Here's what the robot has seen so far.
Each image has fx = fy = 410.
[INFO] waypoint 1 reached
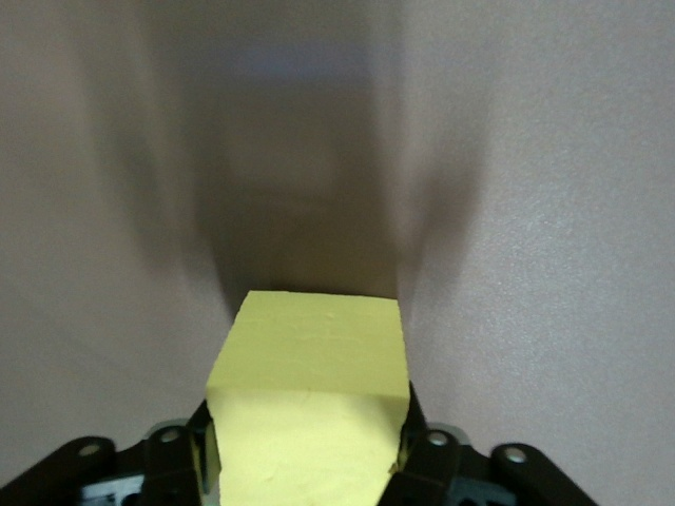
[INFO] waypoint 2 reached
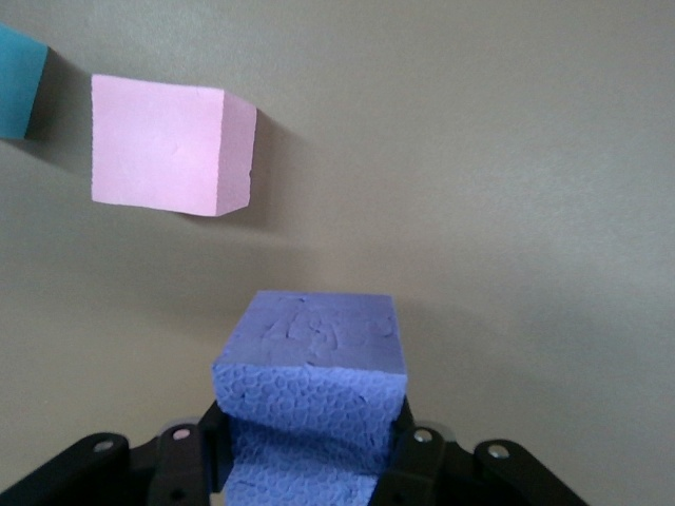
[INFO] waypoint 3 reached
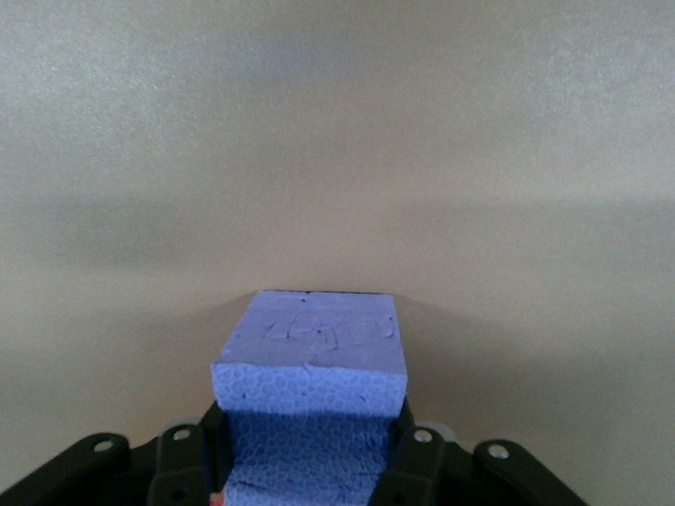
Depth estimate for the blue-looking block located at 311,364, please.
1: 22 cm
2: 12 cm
2
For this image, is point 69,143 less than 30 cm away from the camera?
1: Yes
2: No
1
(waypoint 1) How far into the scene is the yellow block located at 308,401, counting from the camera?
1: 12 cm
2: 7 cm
1
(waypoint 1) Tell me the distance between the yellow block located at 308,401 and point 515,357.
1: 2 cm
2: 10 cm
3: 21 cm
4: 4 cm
2
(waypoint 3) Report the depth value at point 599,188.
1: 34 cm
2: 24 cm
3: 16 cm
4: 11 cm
3
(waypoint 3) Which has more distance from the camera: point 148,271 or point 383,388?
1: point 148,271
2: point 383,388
1
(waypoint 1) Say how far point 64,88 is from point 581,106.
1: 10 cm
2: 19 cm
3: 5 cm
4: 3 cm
2
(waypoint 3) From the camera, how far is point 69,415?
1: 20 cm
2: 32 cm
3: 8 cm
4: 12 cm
1
